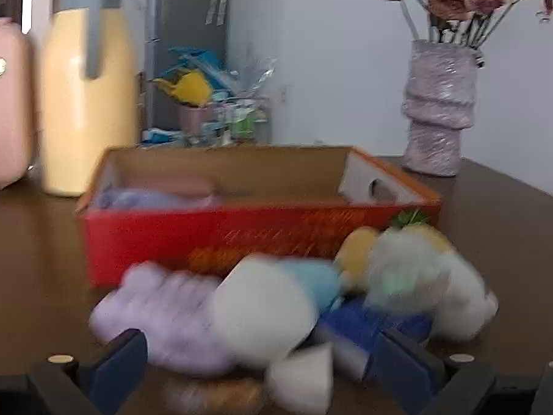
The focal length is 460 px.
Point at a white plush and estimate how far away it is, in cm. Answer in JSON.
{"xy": [260, 312], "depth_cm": 25.7}
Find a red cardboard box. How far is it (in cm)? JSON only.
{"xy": [321, 207], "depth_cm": 39.2}
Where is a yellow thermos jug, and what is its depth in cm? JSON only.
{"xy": [87, 61], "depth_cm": 50.2}
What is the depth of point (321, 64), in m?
1.740
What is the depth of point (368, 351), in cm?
27.8
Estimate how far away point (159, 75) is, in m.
3.062
